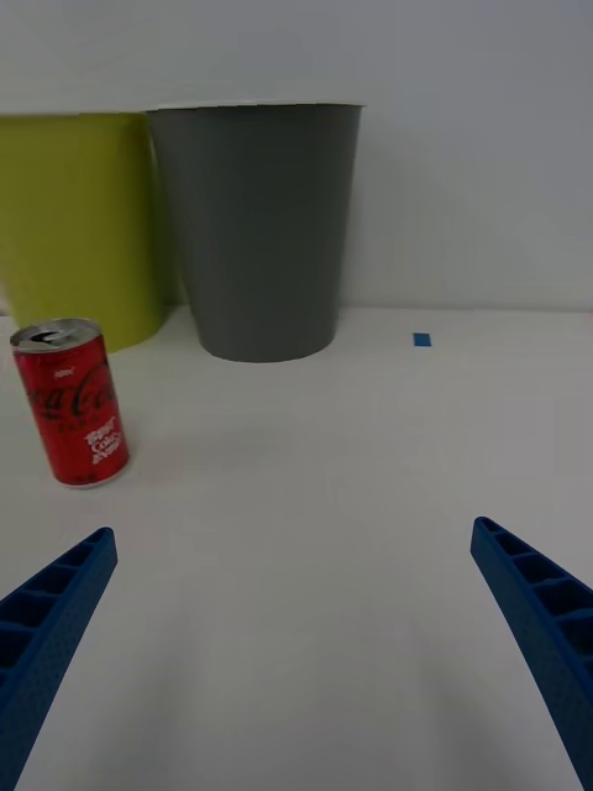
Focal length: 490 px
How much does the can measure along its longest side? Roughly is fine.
around 11 cm
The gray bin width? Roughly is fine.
around 17 cm
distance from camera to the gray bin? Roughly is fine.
around 42 cm
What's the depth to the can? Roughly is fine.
around 29 cm
